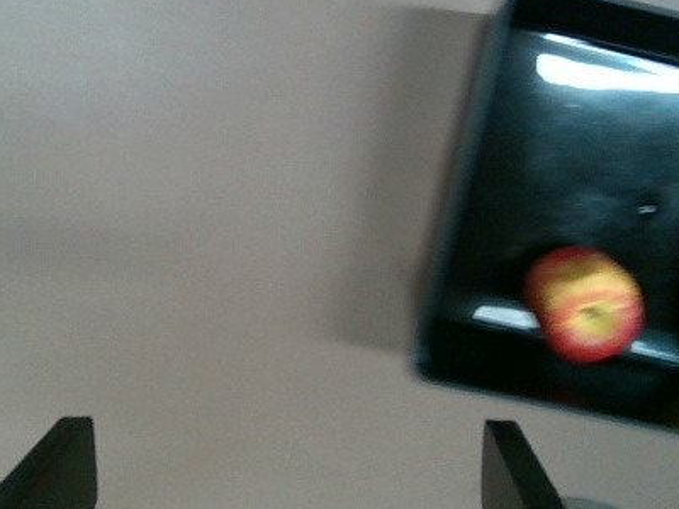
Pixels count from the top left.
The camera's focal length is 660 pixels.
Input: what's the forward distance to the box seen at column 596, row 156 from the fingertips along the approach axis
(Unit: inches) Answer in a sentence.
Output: For the fingertips to be even with the box seen at column 596, row 156, the arm must advance 12.4 in.
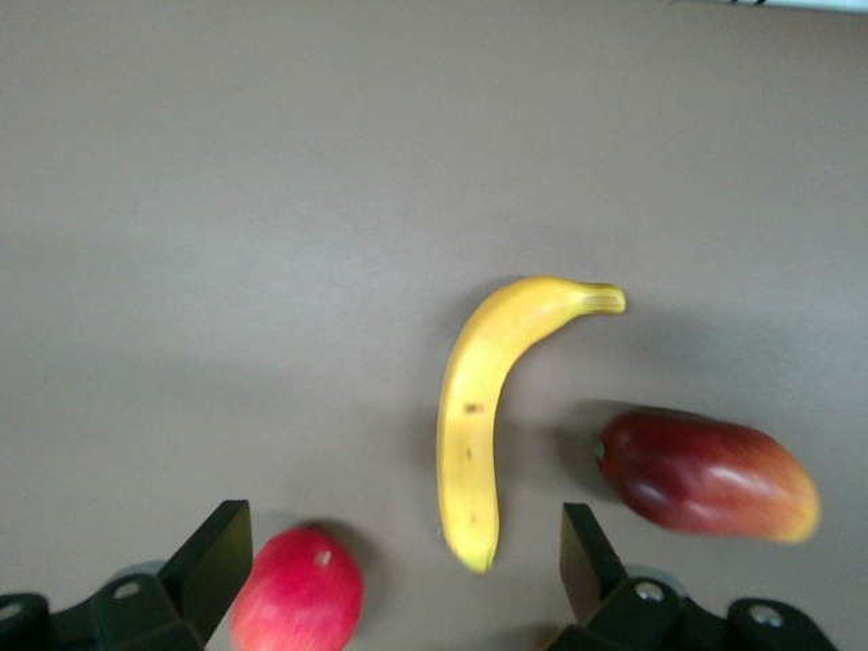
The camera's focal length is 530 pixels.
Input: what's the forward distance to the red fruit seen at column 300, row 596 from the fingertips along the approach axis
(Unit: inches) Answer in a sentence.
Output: For the fingertips to be even with the red fruit seen at column 300, row 596, the arm must advance 4.6 in.
